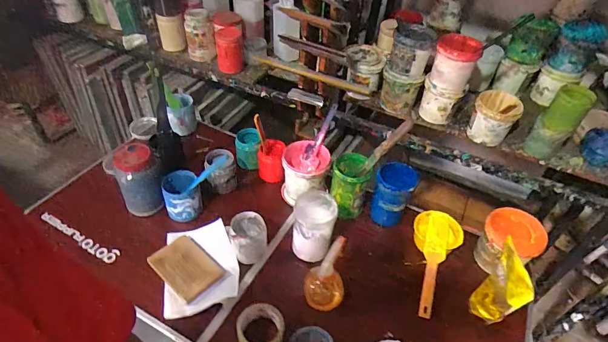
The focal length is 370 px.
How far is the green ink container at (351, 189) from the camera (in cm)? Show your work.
Edges: (356, 152), (340, 218)
Real span ~ 17.9 cm
Span in pixels = sqrt((356 - 340)**2 + (218 - 152)**2) = 68 px
Depth = focal length * real span / span in pixels = 370 * 17.9 / 68 = 97.4 cm
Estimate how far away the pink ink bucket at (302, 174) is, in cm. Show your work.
Edges: (293, 142), (293, 206)
Real span ~ 17.6 cm
Span in pixels = 206 - 142 = 64 px
Depth = focal length * real span / span in pixels = 370 * 17.6 / 64 = 101.8 cm
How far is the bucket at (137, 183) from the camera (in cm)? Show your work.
Edges: (130, 141), (145, 217)
Real span ~ 18.9 cm
Span in pixels = sqrt((145 - 130)**2 + (217 - 141)**2) = 77 px
Depth = focal length * real span / span in pixels = 370 * 18.9 / 77 = 90.8 cm
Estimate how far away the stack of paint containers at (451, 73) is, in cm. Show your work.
Edges: (466, 35), (426, 121)
Real span ~ 29.1 cm
Span in pixels = sqrt((466 - 426)**2 + (121 - 35)**2) = 95 px
Depth = focal length * real span / span in pixels = 370 * 29.1 / 95 = 113.3 cm
